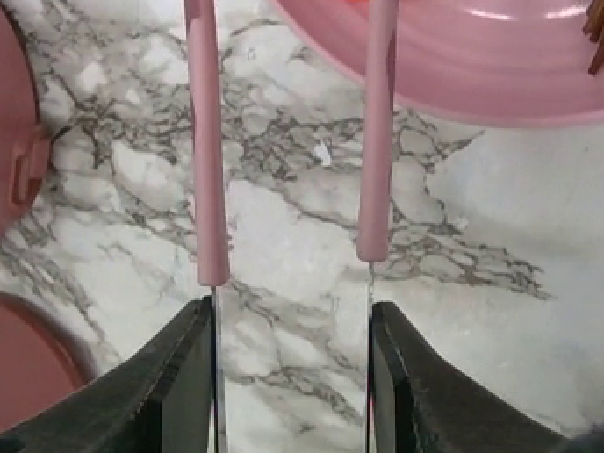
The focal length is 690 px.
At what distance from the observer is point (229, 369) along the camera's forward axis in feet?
0.962

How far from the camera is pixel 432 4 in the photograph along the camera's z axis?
0.707 feet

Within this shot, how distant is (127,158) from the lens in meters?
0.295

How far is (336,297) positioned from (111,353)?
12.4 cm

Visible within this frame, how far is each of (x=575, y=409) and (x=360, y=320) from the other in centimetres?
8.1

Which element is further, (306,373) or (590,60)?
(306,373)

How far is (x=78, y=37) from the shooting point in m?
0.293

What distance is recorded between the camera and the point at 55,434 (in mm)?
80

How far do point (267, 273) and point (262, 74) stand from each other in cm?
7.7

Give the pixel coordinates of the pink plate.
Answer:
[515,65]

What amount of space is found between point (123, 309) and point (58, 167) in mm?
71

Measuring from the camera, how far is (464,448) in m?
0.071

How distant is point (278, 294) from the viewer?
273 mm

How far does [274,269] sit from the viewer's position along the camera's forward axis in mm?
272

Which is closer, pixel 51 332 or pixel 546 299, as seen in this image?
pixel 546 299

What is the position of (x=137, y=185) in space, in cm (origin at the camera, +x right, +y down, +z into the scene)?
(-7.0, -1.8, 29.5)

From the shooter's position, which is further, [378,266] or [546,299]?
[378,266]

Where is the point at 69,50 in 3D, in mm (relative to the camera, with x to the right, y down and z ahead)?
(-99, -75, 297)
